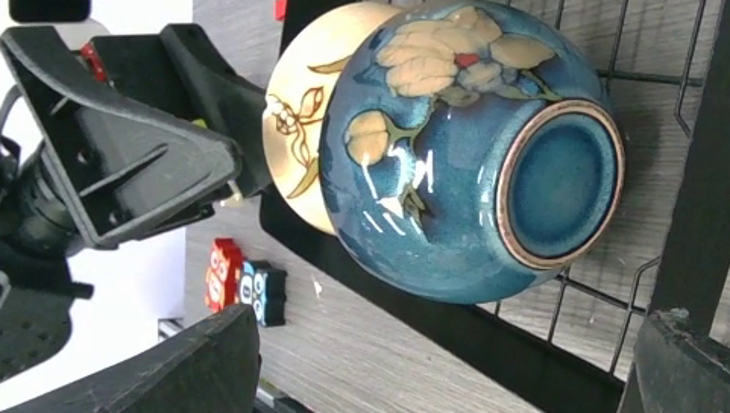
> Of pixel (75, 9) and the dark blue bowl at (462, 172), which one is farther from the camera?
pixel (75, 9)
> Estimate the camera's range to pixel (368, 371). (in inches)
around 18 inches
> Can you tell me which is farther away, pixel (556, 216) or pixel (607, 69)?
pixel (607, 69)
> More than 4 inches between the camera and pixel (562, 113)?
yes
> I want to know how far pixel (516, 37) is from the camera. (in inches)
around 9 inches
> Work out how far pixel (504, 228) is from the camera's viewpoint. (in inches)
around 8 inches
